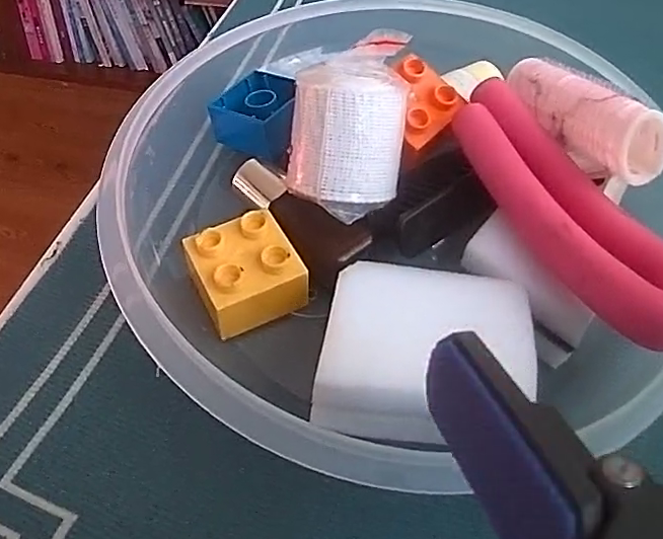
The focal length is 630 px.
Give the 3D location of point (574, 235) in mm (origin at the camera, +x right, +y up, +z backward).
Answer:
(74, 7, -179)

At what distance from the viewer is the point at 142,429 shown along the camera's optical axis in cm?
17.5

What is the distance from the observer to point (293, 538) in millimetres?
157

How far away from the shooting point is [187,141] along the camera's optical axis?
240 millimetres

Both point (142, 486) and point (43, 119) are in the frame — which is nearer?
point (142, 486)

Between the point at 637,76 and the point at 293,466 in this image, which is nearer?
the point at 293,466

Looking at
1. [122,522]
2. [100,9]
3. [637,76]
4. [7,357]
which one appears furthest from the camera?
[100,9]

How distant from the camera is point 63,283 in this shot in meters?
0.208

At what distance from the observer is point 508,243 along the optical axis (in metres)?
0.194

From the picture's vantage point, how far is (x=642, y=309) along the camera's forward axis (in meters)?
0.160

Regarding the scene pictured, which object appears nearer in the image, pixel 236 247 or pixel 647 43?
pixel 236 247

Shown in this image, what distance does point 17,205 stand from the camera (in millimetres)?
1182

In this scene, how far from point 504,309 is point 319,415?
0.198 feet

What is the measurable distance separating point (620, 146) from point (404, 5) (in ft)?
0.459

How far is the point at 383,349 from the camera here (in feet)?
0.547

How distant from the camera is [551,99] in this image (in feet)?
0.669

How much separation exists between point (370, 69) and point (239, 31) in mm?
85

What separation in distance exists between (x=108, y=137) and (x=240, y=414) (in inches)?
52.21

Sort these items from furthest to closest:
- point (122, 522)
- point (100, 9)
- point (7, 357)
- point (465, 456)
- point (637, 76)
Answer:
point (100, 9) > point (637, 76) > point (7, 357) > point (122, 522) > point (465, 456)

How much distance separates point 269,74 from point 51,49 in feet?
4.918

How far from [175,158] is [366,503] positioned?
0.480 ft

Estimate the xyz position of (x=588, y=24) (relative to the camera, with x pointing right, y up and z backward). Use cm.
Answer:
(16.3, 13.5, -33.5)

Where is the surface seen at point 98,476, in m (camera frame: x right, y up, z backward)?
(-0.062, -0.062, -0.163)
